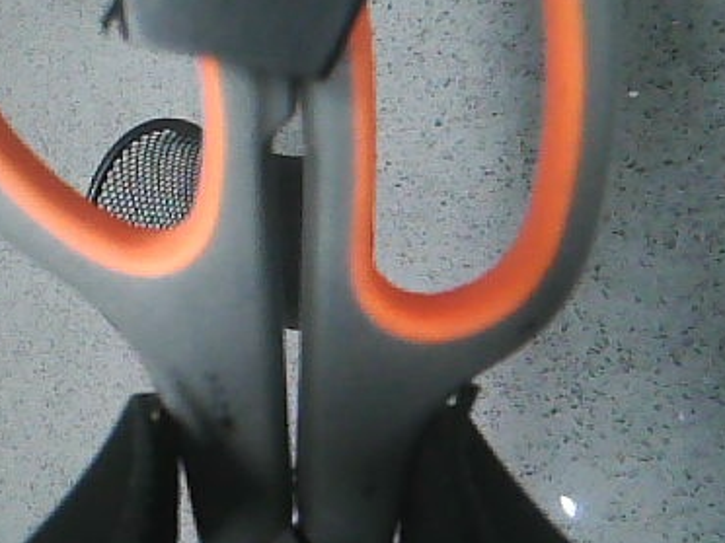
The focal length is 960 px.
In camera coordinates, the spot at 398,304 has a depth of 11 cm.
The range from the camera to the spot at 355,119 is 10 cm.
Measured point to point, the spot at 2,224 and the spot at 373,382 are 5 cm apart.
The distance between the lens and the spot at 108,164 is 39 cm.
Judging by eye, the spot at 2,224 is 10 cm from the camera.
Between the spot at 649,361 and the spot at 156,351, the nearer to the camera turns out to be the spot at 156,351.
The spot at 373,382 has a depth from the camera of 11 cm.
The estimated distance from the spot at 649,361 to the spot at 398,304 is 27 cm.
